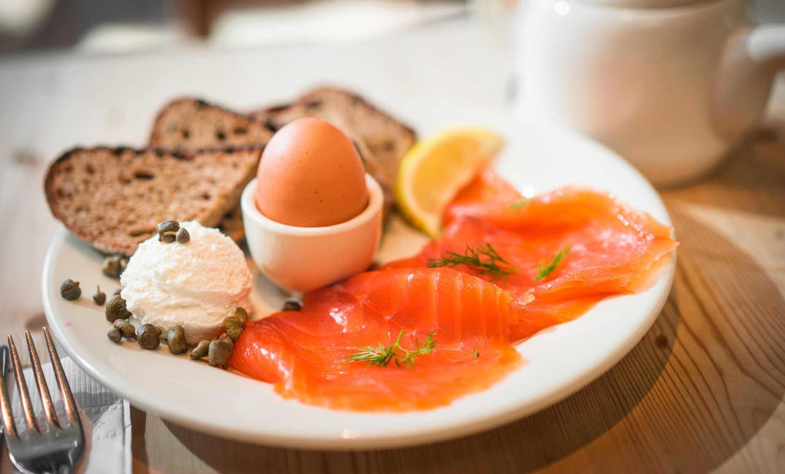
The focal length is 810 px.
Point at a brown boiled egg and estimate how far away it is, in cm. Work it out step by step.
Pixel: (311, 176)
Edge pixels: (261, 158), (367, 197)
Span in pixels = sqrt((367 - 261)^2 + (197 - 158)^2) = 113 px
True span: about 4.7 cm
Depth = focal length * true span / span in pixels = 810 * 4.7 / 113 = 33.7 cm
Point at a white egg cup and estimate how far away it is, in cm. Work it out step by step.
Pixel: (312, 244)
Edge pixels: (248, 247), (380, 238)
Span in pixels = sqrt((380 - 248)^2 + (247 - 238)^2) = 132 px
True span: about 5.6 cm
Depth = focal length * true span / span in pixels = 810 * 5.6 / 132 = 34.4 cm
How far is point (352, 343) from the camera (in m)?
0.32
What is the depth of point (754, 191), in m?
0.44
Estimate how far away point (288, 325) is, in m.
0.33
